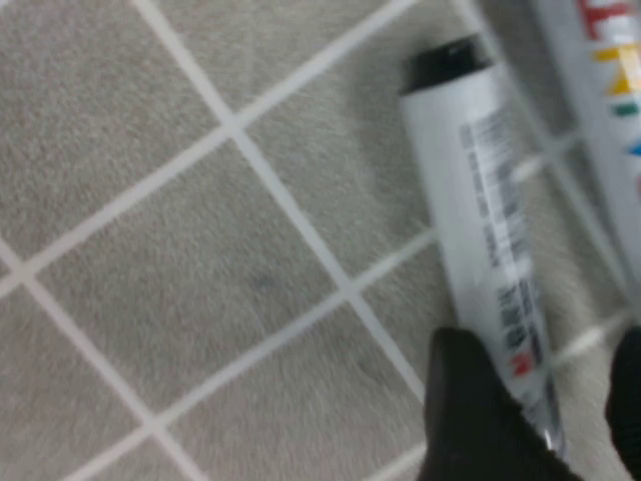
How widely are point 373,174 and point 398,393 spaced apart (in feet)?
0.15

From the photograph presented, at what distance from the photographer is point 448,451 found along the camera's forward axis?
0.08 metres

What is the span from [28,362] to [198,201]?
0.05 m

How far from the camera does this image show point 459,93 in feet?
0.33

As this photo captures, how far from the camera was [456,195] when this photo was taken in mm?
106

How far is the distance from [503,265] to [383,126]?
0.03 m

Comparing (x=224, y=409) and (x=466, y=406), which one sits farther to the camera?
(x=224, y=409)

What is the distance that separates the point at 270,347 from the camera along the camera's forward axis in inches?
4.76

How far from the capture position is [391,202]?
11.7 centimetres

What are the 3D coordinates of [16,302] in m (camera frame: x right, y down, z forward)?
(-0.057, 0.010, 0.117)

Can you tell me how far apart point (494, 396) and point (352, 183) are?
0.05 m

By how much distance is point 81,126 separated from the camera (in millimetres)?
108

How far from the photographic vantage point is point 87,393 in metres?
0.12

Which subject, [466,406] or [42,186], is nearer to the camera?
[466,406]

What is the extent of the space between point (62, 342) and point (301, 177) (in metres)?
0.06

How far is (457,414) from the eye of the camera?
0.288ft

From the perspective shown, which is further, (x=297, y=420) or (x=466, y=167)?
(x=297, y=420)

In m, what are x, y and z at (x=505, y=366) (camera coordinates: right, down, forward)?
(0.035, 0.021, 0.110)

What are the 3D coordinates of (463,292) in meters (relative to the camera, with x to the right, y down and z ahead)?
(0.027, 0.008, 0.112)

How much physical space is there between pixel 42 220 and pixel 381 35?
0.07 metres

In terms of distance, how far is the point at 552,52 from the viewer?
11.1cm
